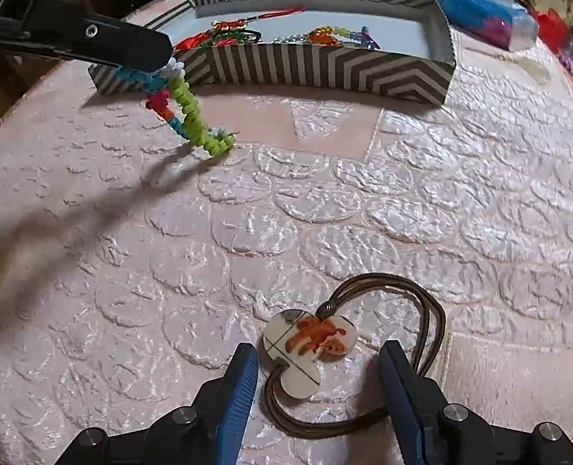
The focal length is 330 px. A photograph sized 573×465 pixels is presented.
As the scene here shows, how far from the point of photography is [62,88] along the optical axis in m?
0.342

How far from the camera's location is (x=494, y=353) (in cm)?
10.8

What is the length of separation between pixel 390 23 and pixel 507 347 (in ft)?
1.183

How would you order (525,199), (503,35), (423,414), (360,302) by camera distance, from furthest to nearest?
(503,35), (525,199), (360,302), (423,414)

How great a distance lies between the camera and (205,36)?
31.6 cm

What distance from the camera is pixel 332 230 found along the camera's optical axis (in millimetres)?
152

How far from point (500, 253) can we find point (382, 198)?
0.066m

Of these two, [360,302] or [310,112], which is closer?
[360,302]

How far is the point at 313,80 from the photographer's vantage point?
22.4 cm

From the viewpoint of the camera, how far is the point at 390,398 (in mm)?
91

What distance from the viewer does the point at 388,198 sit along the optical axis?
160 millimetres

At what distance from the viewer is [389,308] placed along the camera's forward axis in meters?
0.127

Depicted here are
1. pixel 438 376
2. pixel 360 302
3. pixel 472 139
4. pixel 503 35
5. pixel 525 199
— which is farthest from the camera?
pixel 503 35

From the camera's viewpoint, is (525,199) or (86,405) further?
(525,199)

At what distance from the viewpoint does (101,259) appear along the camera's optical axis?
0.524 feet

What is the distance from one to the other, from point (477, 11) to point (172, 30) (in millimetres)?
387

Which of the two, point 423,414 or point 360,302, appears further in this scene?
point 360,302

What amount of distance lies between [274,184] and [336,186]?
33 mm

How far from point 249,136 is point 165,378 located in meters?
0.148

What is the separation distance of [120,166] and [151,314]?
0.121 meters

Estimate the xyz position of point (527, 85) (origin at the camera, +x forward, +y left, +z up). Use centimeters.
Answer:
(23.4, -23.1, 15.5)

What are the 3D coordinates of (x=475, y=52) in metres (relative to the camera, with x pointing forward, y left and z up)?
(0.273, -0.197, 0.204)

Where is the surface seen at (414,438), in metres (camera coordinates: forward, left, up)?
(0.065, -0.031, -0.051)
